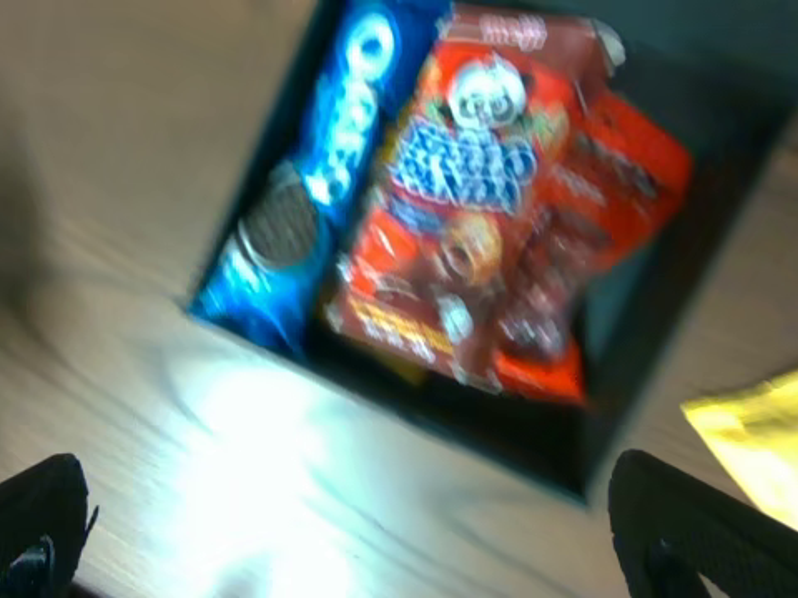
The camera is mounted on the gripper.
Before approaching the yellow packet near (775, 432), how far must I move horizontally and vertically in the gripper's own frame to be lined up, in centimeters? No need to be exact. 22 to the right, 10 down
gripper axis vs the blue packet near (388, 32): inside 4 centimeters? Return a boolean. False
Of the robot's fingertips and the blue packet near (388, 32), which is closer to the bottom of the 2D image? The robot's fingertips
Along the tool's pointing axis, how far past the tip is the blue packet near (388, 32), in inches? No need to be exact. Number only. 8
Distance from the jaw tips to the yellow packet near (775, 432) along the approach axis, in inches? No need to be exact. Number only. 6
